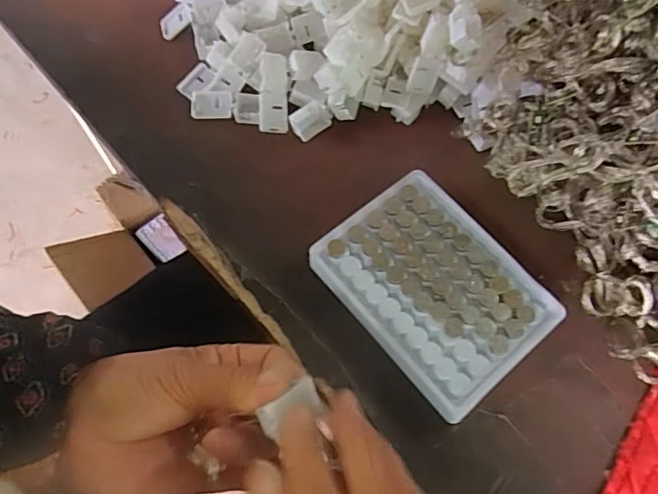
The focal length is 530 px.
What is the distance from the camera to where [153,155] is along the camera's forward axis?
1.241ft

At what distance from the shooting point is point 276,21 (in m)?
0.395

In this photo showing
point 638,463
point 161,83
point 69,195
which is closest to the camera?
point 638,463

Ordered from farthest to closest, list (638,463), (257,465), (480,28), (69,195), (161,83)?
(69,195) > (161,83) > (480,28) > (638,463) > (257,465)

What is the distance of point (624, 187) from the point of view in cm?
28.8

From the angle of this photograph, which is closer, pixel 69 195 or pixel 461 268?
pixel 461 268

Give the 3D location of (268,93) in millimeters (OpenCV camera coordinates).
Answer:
(-43, -109, 381)

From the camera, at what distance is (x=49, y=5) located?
0.437 meters

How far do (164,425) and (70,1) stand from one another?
0.360m

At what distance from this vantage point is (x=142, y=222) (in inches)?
37.18

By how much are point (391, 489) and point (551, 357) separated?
6.03 inches

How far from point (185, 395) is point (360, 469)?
0.088m

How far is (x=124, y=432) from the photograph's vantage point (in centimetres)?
24.7

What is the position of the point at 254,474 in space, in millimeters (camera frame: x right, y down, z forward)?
(-29, 90, 212)

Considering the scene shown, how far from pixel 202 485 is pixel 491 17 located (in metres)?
0.337

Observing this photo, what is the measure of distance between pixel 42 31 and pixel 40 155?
91.6 centimetres

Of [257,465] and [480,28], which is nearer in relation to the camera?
[257,465]

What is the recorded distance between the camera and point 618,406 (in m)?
0.307

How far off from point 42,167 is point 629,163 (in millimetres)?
1238

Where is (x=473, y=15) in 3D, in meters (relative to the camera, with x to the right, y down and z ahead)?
(0.100, -0.160, 0.362)

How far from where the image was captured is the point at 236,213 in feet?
1.193

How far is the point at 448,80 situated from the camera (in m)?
0.377

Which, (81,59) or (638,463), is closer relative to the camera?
(638,463)
